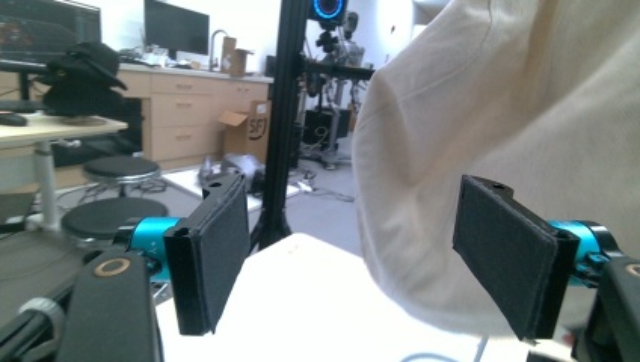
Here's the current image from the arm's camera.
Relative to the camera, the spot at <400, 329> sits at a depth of forty-seven centimetres.
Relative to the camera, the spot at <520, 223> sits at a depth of eight centimetres.
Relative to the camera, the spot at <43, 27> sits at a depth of one hundred forty centimetres.
